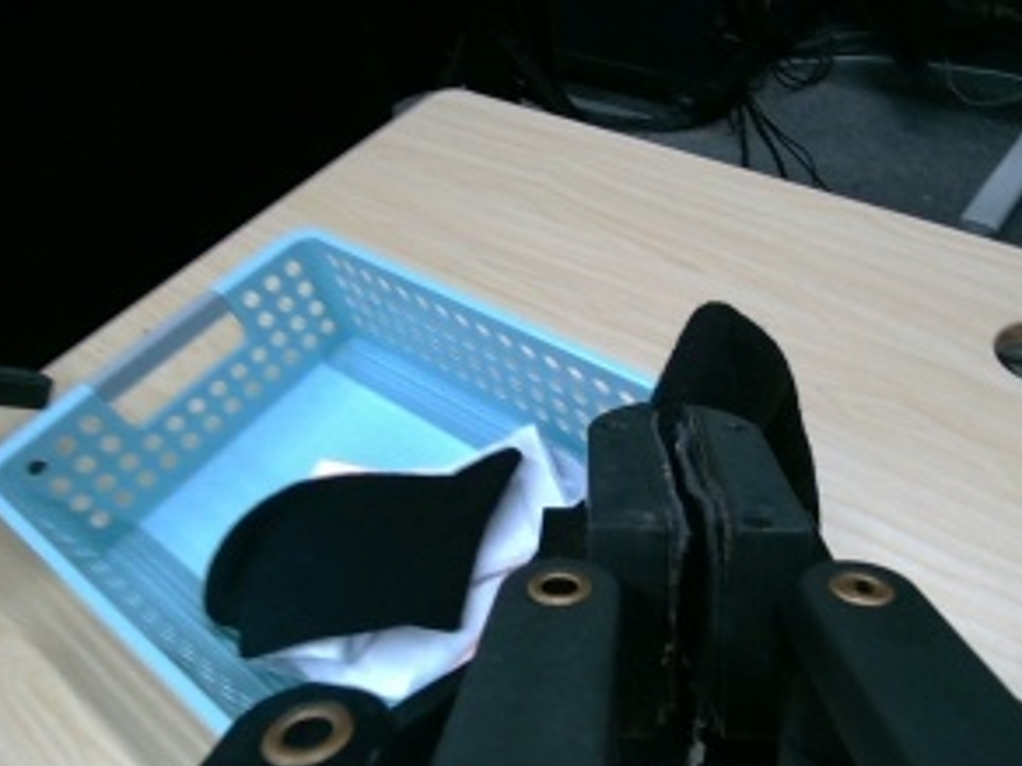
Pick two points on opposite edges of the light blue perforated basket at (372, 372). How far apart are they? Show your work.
Real size ≈ 21.1 cm
Edges: (90, 604), (482, 306)
Size in pixels = √((482 − 90)² + (604 − 306)²) = 492 px
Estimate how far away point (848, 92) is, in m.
1.765
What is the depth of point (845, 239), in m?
0.507
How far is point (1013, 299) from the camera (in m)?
0.458
